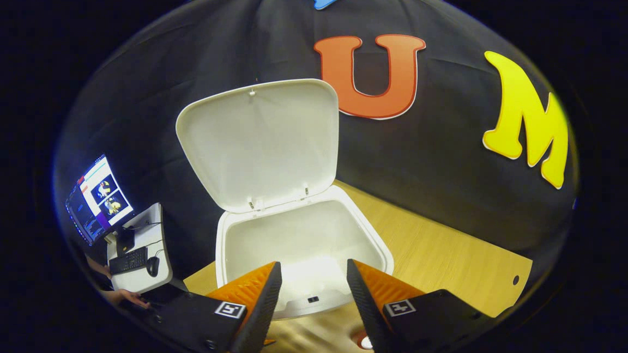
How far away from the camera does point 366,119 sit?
1.540 ft

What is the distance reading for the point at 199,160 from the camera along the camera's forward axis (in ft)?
0.576

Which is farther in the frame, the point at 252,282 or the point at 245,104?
the point at 245,104

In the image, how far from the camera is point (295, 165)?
0.771 feet

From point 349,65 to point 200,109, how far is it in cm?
43.9

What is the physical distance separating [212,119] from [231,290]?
0.590ft

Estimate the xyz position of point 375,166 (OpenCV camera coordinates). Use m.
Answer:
(0.199, -0.036, 0.541)

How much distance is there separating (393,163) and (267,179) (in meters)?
0.393

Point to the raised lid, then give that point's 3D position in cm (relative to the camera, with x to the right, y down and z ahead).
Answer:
(259,142), at (-6.4, -4.6, 19.6)

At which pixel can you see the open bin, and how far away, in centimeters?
(292, 235), 30.4 centimeters

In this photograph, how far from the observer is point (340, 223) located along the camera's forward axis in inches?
11.34

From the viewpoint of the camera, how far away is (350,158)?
1.964 feet

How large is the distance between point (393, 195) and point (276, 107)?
0.517 meters

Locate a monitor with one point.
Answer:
(96, 196)

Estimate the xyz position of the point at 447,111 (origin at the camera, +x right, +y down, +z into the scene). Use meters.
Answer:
(0.316, -0.181, 0.301)

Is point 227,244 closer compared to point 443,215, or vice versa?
point 227,244

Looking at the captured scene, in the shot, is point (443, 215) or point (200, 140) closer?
point (200, 140)

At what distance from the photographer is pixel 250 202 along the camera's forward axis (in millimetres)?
238

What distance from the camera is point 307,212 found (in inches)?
10.89

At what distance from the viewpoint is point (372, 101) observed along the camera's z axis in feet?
1.397
